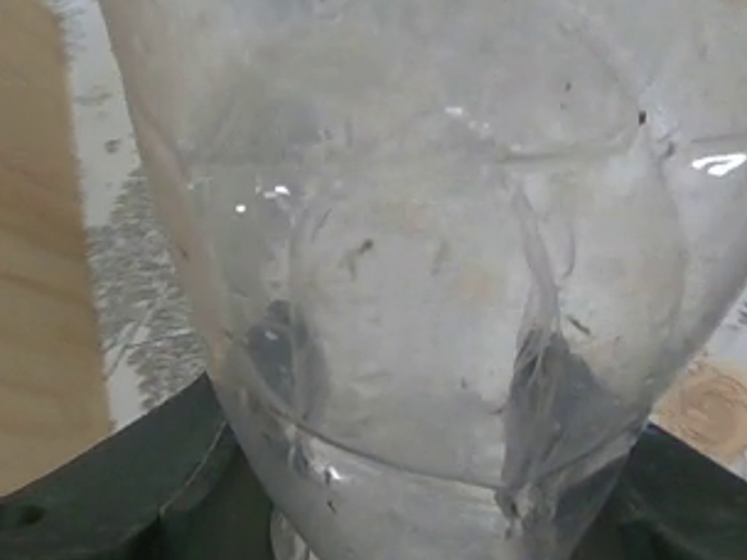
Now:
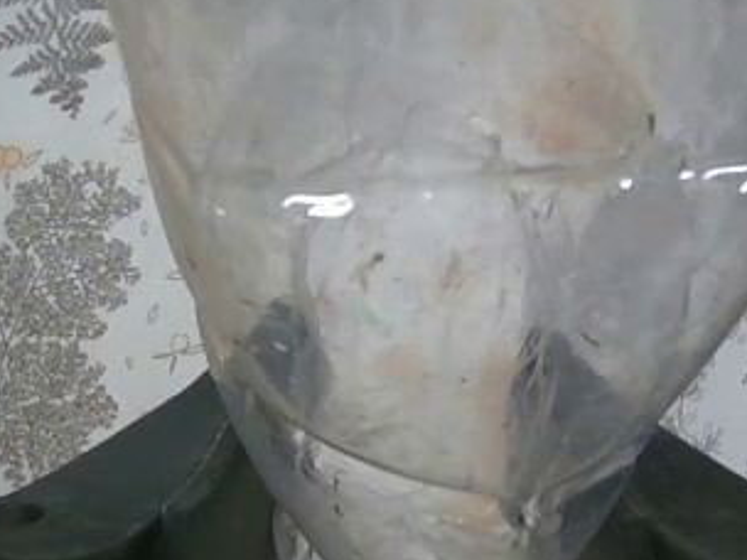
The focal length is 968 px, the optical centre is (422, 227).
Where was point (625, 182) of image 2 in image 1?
moved
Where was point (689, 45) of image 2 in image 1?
moved
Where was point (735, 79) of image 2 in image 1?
moved
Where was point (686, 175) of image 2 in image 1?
moved
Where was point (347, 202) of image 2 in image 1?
moved
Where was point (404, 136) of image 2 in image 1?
moved
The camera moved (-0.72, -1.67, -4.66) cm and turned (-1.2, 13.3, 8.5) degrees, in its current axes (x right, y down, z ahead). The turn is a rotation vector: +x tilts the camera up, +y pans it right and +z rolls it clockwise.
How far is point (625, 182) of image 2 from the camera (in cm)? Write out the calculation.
Same point in image 1: it moved, so can't triangulate
Depth by eye ≈ 6.0 cm
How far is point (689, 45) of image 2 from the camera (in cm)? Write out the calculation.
Same point in image 1: it moved, so can't triangulate
Depth by eye ≈ 5.9 cm
